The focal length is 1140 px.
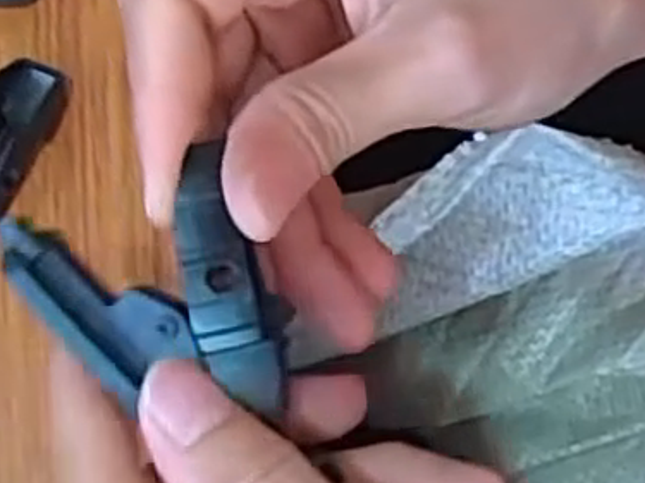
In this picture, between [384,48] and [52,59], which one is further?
[52,59]

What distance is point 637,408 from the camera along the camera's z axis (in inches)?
16.24

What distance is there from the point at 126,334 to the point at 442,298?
0.637 feet

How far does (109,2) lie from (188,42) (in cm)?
11.4

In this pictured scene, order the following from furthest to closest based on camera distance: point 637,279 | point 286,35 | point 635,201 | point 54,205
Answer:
1. point 637,279
2. point 635,201
3. point 54,205
4. point 286,35

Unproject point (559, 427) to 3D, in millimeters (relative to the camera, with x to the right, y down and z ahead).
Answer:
(91, 72, 435)

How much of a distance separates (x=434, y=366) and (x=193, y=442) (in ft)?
0.884

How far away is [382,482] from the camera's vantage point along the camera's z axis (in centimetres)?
21.2

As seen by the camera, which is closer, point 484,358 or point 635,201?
point 635,201

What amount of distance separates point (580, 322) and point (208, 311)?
229mm

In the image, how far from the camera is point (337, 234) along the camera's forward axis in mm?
226

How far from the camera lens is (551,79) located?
0.712 ft

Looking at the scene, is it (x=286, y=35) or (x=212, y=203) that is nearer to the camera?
(x=212, y=203)

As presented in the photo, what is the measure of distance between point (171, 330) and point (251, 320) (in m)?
0.014

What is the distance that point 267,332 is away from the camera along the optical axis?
0.650ft

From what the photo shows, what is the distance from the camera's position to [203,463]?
0.180 meters

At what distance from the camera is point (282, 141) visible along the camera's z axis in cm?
20.2

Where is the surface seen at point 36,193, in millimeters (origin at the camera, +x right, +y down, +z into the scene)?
(-73, -12, 295)

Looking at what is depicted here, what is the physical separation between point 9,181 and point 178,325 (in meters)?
0.106

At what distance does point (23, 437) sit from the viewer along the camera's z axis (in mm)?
273

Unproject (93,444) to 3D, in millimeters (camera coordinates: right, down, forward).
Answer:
(-38, 33, 190)

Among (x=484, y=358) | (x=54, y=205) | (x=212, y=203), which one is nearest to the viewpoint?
(x=212, y=203)

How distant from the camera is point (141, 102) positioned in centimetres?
20.3
